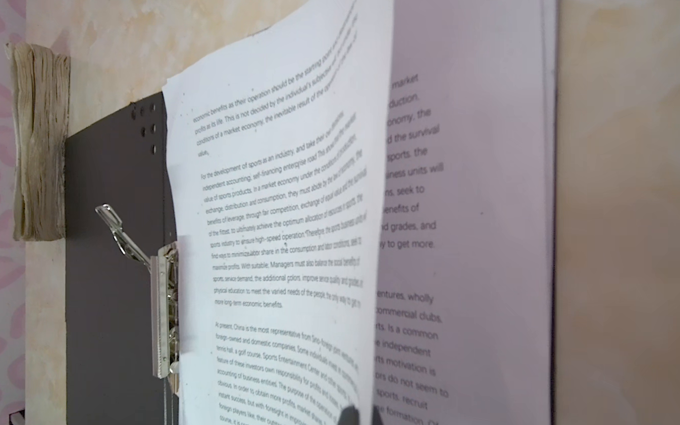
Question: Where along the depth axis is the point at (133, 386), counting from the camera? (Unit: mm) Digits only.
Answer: 285

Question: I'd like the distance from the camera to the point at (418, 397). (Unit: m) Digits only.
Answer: 0.126

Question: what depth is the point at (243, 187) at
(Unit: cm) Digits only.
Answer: 19.4

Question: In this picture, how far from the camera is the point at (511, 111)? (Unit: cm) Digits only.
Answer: 10.7

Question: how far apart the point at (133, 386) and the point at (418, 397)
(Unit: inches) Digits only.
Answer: 10.5

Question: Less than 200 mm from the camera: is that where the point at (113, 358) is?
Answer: no

